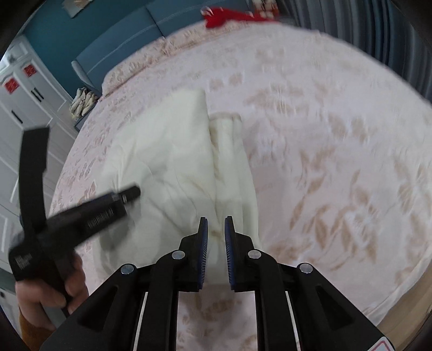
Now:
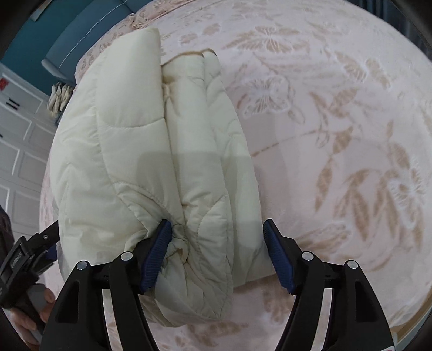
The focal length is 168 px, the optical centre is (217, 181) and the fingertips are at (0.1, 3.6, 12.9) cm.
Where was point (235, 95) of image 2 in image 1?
[248, 148]
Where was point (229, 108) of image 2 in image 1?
[245, 160]
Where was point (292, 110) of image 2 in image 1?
[284, 163]
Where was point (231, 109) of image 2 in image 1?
[246, 161]
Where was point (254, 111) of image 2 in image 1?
[260, 163]
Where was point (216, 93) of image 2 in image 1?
[239, 147]
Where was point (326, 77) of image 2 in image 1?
[315, 138]
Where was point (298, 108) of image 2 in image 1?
[289, 162]
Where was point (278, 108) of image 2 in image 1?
[275, 161]
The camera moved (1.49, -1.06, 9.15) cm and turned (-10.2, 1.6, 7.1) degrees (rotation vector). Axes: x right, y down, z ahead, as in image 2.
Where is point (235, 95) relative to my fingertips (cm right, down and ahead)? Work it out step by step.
Match in image 1: (248, 148)
Lens distortion: too large to triangulate
Depth ≈ 18.4 cm
Right of the camera ≈ 2.2 cm
Down from the camera ≈ -10.5 cm
Offset = (right, down, depth) - fingertips = (2.2, -10.5, 18.4) - (0.1, 3.6, 12.9) = (2.1, -14.1, 5.5) cm
Between the fingers? no
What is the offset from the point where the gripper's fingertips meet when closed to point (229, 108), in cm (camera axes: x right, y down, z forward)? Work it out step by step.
Match in image 1: (245, 160)
Lens distortion: too large to triangulate
Depth ≈ 13.5 cm
Right of the camera ≈ 1.1 cm
Down from the camera ≈ -6.3 cm
Offset = (right, down, depth) - fingertips = (1.1, -6.3, 13.5) - (0.1, 3.6, 12.9) = (1.0, -9.9, 0.6) cm
Between the fingers? no
